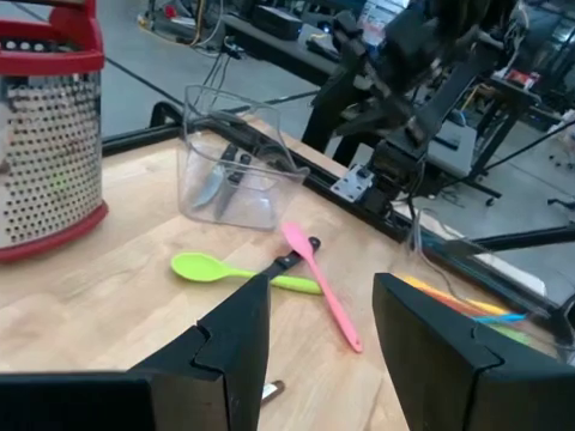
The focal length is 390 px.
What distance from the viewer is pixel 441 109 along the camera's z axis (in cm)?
65.6

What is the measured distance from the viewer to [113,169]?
1.844ft

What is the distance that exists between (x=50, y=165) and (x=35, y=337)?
6.04 inches

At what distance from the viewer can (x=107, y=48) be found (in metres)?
3.497

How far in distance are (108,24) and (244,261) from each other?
4541mm

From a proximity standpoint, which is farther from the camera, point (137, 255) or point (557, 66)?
point (557, 66)

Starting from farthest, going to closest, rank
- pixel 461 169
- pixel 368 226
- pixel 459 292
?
pixel 461 169, pixel 368 226, pixel 459 292

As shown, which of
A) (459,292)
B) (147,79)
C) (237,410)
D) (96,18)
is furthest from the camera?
(147,79)

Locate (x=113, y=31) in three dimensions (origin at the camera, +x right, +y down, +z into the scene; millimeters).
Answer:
(-1800, -1897, 3963)

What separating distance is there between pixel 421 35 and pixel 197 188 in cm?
32.1

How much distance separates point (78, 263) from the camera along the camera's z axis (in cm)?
40.2

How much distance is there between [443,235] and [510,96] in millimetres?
3208

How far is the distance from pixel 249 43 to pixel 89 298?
2.983 ft

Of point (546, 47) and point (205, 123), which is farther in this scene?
point (546, 47)

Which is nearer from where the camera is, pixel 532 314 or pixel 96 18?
pixel 96 18

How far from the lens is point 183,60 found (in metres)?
3.962

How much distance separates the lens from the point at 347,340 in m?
0.451

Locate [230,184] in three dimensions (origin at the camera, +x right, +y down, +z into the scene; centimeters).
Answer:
(-7.4, -3.9, 50.4)

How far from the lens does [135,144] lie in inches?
24.74

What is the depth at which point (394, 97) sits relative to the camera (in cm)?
46.2

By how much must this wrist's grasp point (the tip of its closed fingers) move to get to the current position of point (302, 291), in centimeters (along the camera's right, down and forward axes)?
(1.0, 7.6, 38.0)

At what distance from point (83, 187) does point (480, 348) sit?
425 mm

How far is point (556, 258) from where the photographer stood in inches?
116.91

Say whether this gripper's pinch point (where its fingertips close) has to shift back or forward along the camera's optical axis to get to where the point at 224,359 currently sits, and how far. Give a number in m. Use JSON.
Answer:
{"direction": "back", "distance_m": 0.048}

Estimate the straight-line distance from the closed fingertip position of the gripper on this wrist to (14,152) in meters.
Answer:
0.328

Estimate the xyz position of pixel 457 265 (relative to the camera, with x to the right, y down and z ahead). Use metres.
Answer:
(0.288, 0.085, 0.660)

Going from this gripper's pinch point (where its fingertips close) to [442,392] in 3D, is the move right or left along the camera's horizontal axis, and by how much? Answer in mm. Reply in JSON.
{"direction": "right", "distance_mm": 19}
